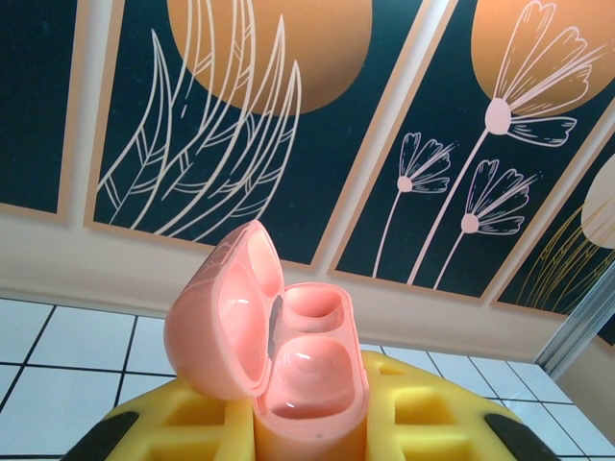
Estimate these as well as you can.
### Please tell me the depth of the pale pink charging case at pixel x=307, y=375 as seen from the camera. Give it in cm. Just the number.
7.5

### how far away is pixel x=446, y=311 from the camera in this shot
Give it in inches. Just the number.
27.9

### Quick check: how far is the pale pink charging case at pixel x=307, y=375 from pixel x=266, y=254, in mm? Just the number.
40

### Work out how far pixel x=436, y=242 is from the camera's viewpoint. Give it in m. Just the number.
0.624

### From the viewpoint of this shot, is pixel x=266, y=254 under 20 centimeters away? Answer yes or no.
yes

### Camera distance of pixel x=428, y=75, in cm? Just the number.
48.8

